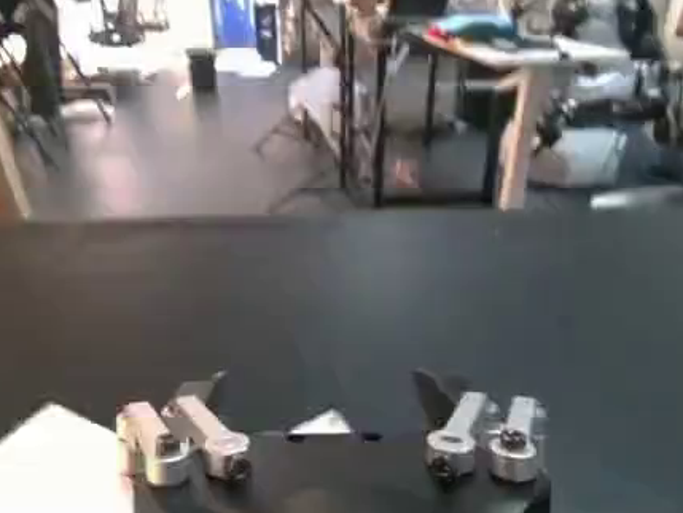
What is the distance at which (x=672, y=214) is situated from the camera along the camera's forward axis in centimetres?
53.5

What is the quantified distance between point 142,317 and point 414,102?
3.955 meters

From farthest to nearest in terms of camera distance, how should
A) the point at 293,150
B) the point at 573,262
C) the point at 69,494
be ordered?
the point at 293,150, the point at 573,262, the point at 69,494

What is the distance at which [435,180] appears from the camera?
9.451 ft

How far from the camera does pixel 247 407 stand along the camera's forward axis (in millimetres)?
302

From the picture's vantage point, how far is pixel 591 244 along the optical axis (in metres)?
0.478

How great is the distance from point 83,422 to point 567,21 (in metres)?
2.685

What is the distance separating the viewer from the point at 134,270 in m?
0.440

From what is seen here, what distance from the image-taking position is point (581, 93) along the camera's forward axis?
1803 millimetres

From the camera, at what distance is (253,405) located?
0.303m

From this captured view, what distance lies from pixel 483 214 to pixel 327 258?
18.1 centimetres

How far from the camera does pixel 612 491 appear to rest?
259mm

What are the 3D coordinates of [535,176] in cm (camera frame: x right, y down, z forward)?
(99.8, -41.5, 277.1)

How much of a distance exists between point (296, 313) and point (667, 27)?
1.762 metres

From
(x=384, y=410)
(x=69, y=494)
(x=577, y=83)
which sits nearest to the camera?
(x=69, y=494)

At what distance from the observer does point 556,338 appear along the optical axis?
0.361m

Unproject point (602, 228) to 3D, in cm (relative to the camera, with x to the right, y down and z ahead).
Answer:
(24.4, -2.6, 50.6)

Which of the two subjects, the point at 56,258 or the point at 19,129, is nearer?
the point at 56,258

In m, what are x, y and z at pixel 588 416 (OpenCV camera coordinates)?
(0.138, 0.090, 0.301)

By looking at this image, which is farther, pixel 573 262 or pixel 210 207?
pixel 210 207

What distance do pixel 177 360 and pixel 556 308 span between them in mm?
274

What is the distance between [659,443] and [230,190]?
262.0cm

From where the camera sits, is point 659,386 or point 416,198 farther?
point 416,198
